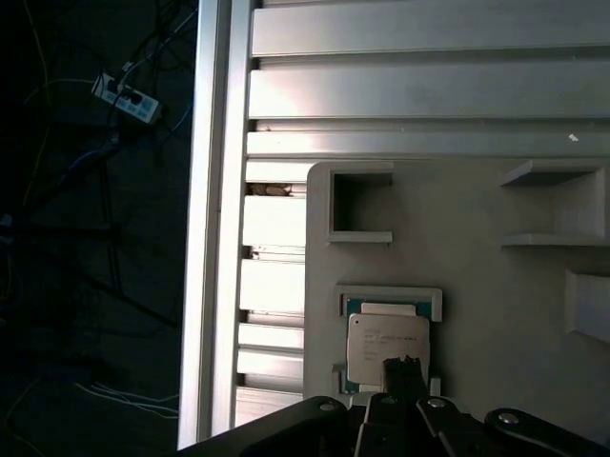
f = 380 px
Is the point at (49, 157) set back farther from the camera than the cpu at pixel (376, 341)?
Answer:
yes
